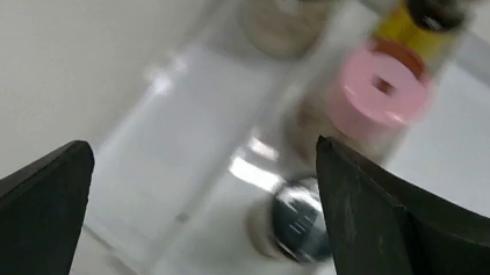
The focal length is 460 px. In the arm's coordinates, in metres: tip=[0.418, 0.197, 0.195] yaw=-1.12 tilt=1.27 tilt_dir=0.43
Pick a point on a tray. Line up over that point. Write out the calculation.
Tray: at (197, 152)
Spot straight below the gripper: (199, 213)
Gap right in the picture ≈ -0.001 m
Gap up in the picture ≈ 0.041 m
Picture right, in the arm's axes = (cos(yaw), sin(yaw)) = (cos(-1.12), sin(-1.12)) = (0.436, -0.900)
Picture up, in the arm's axes = (-sin(yaw), cos(yaw)) = (0.900, 0.436)
Move = gap right × picture right + gap up × picture up = -0.001 × (0.436, -0.900) + 0.041 × (0.900, 0.436) = (0.036, 0.019) m
Goal = tip + move = (0.418, 0.197) + (0.036, 0.019) = (0.454, 0.216) m
Distance to move = √(0.036² + 0.019²) = 0.041 m
Lined up before moving (within 0.02 m)? 0.041 ≥ 0.02, so no
